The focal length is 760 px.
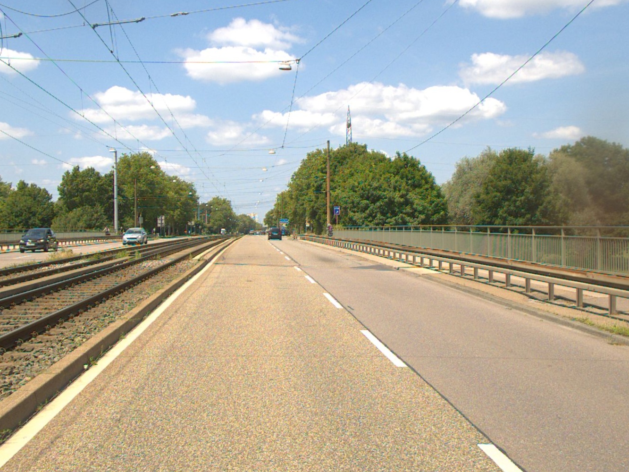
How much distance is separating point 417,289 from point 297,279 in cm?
383

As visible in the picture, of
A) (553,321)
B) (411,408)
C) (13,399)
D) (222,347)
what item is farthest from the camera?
(553,321)

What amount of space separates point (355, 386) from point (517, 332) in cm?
501

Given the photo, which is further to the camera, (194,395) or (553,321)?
(553,321)

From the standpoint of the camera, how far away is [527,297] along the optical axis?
54.8 ft

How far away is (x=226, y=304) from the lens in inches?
587

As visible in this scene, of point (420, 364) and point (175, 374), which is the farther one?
point (420, 364)

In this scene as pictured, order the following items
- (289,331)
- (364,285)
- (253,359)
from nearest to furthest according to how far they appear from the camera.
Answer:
(253,359) → (289,331) → (364,285)

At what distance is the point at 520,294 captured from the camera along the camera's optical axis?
17.1 meters

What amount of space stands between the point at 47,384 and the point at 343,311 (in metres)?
7.94

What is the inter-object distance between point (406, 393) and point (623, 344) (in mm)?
5181

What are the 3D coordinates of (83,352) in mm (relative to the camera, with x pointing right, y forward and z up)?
(-2537, 8282, -1218)

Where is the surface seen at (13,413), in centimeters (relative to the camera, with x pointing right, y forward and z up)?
(-227, 566, -127)

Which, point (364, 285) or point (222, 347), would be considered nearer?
point (222, 347)

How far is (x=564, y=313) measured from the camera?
13.8m

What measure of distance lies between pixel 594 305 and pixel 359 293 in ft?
17.3

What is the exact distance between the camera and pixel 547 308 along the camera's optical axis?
14.6 meters

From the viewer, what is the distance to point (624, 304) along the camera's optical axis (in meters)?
14.7

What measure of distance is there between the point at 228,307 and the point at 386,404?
26.0 feet

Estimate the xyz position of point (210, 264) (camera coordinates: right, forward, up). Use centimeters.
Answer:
(-413, 3000, -107)

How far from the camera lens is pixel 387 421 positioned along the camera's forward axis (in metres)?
6.15

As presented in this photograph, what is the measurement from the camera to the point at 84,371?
792 cm

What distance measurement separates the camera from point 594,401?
279 inches
